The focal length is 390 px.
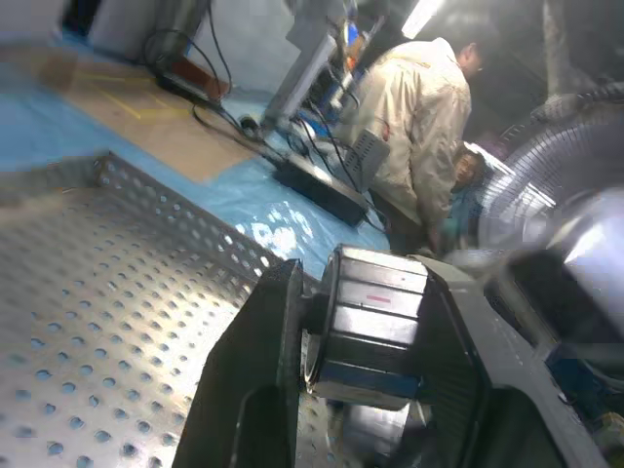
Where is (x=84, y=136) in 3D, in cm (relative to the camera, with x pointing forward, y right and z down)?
(45.1, -27.1, -12.1)

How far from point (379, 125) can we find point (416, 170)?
21.9 centimetres

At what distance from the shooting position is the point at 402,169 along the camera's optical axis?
1.371 metres

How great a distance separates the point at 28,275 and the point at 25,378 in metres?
0.080

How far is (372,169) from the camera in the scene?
111.0cm

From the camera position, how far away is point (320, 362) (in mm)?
84

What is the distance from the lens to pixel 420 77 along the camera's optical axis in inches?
52.92

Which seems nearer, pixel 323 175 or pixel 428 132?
pixel 323 175

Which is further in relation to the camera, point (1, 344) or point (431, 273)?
point (1, 344)

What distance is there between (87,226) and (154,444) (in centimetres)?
19.8

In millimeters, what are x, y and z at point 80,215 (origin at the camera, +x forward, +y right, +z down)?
(327, -199, -19)

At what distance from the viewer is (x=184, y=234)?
0.387 m

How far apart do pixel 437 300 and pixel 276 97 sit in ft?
2.838

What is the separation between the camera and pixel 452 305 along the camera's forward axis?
75mm

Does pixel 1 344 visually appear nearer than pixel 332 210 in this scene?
Yes

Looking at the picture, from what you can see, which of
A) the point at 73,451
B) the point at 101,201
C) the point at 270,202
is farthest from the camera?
the point at 270,202

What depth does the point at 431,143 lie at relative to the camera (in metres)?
1.353

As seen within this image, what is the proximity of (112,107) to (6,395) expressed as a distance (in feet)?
1.649

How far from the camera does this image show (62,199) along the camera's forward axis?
0.330 metres

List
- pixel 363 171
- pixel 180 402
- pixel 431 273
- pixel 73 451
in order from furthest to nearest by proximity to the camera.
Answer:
1. pixel 363 171
2. pixel 180 402
3. pixel 73 451
4. pixel 431 273

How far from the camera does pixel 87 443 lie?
0.606ft

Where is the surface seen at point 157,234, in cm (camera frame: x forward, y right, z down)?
(37.0, -15.0, -0.3)
